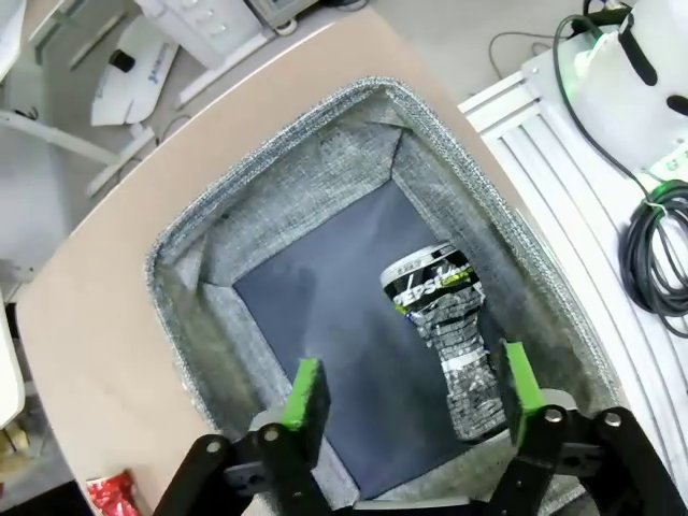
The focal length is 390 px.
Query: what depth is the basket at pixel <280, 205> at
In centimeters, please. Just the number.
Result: 29.5
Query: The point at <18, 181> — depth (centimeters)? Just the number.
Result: 138.5
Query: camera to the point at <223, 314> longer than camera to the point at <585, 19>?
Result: Nope
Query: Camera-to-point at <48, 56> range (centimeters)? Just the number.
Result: 180.7
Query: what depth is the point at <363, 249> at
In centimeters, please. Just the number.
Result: 29.2
